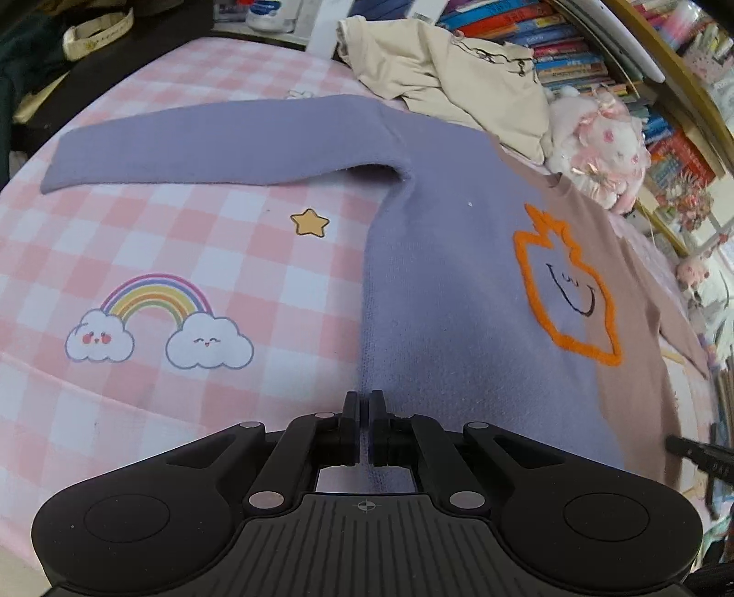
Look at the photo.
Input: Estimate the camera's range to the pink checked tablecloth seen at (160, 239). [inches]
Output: Approximately 6.9 in.
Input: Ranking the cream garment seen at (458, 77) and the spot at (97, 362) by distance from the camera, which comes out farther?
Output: The cream garment seen at (458, 77).
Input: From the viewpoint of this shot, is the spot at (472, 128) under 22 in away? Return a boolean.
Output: True
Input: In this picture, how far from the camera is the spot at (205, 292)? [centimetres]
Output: Approximately 17.1 cm.
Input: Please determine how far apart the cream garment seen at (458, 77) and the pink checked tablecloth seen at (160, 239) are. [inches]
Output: Approximately 16.5 in.
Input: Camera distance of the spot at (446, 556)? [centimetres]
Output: Approximately 4.5 cm.
